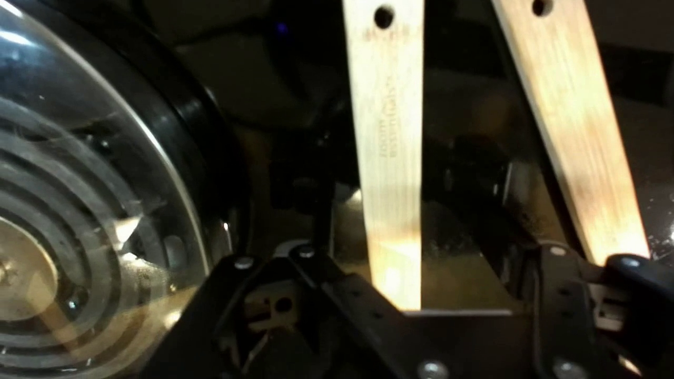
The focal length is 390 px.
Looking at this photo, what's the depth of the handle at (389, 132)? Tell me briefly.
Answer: Seen from the camera, the handle at (389, 132) lies at a depth of 6 in.
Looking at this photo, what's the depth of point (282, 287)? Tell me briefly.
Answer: Seen from the camera, point (282, 287) lies at a depth of 4 in.
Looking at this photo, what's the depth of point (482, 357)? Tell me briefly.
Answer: Seen from the camera, point (482, 357) lies at a depth of 3 in.
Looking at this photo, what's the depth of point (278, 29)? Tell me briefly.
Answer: Seen from the camera, point (278, 29) lies at a depth of 5 in.
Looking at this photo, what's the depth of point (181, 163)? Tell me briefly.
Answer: Seen from the camera, point (181, 163) lies at a depth of 5 in.
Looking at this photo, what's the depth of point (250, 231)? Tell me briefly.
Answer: Seen from the camera, point (250, 231) lies at a depth of 7 in.
